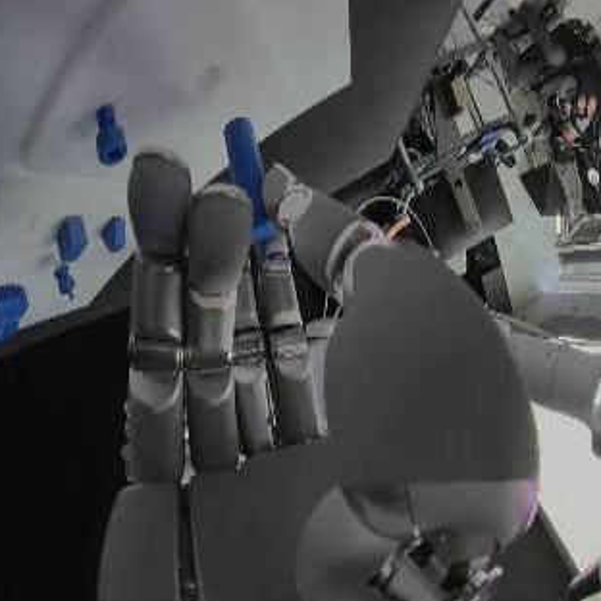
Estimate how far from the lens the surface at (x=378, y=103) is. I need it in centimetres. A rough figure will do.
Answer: about 25 cm
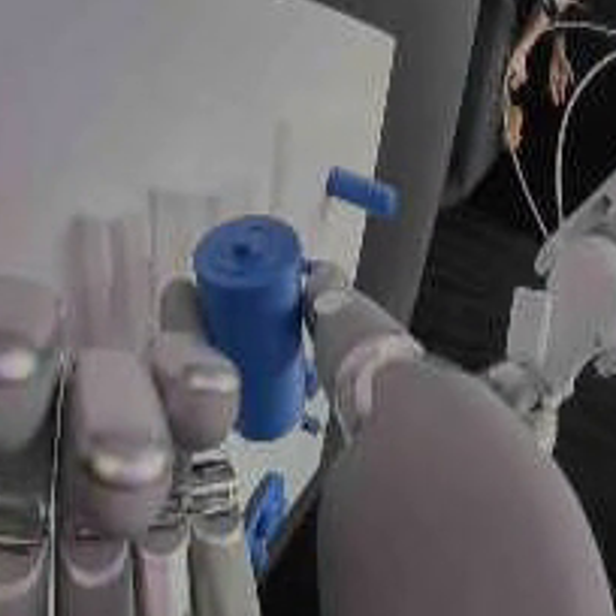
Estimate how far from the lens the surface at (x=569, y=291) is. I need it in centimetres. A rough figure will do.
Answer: about 30 cm
